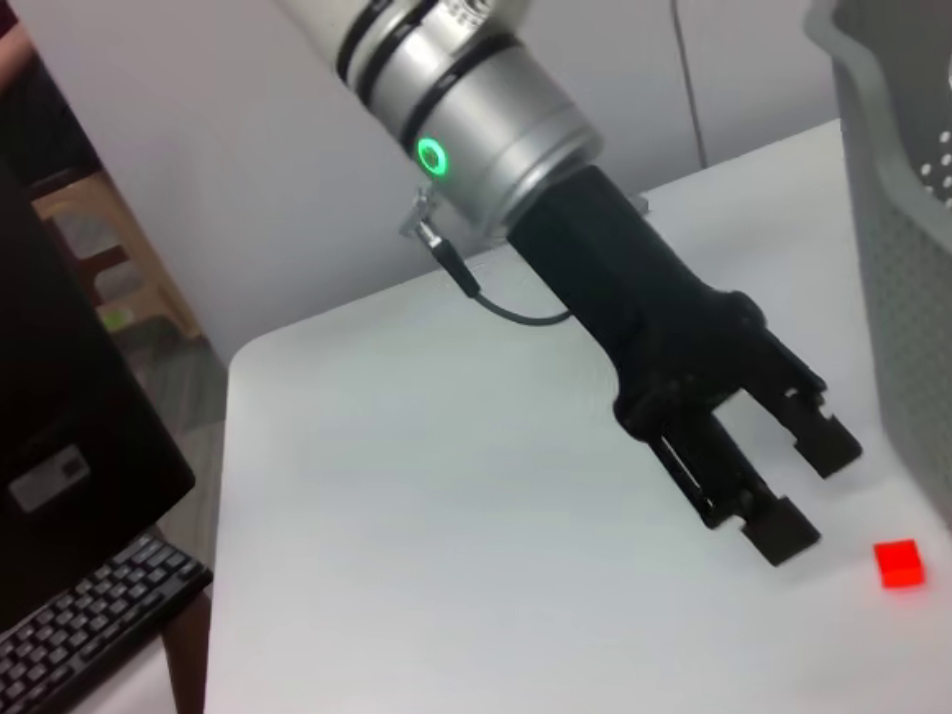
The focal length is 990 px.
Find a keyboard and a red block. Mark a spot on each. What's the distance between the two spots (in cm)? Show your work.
Keyboard: pixel (54, 657), depth ≈ 77.0 cm
Red block: pixel (901, 567), depth ≈ 38.3 cm
Offset across the image ≈ 52.3 cm
Depth offset = 77.0 − 38.3 = 38.7 cm
Total distance = √(offset across the image² + depth offset²) = √(52.3² + 38.7²) = 65.1 cm
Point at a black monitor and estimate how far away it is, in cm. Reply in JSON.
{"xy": [87, 466], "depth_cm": 69.3}
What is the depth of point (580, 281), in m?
0.36
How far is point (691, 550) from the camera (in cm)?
43.0
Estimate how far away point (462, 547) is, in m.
0.47
